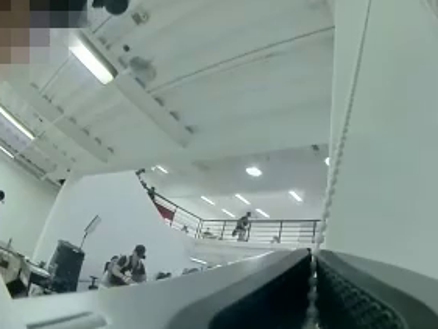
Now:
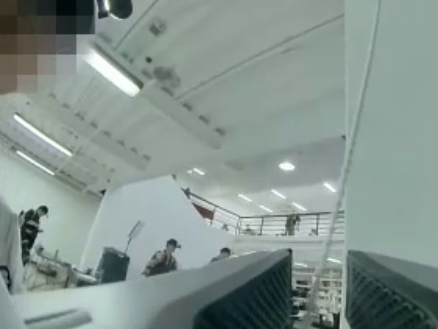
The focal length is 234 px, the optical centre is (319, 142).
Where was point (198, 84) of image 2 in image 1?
[174, 79]
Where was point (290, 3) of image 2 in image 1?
[278, 10]
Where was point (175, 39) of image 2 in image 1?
[157, 31]
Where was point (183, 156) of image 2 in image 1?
[148, 152]
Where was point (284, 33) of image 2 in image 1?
[268, 39]
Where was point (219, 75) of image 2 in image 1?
[196, 72]
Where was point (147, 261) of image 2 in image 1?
[107, 260]
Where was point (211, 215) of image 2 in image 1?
[171, 216]
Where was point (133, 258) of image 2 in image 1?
[88, 254]
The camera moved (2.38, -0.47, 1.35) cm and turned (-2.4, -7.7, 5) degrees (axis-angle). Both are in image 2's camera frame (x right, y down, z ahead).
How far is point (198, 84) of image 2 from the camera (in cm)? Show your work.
Same point in image 1: (174, 79)
Lens distortion: too large to triangulate
Estimated depth ≈ 180.9 cm
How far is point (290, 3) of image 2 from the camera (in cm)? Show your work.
Same point in image 1: (278, 10)
Lens distortion: too large to triangulate
Estimated depth ≈ 123.7 cm
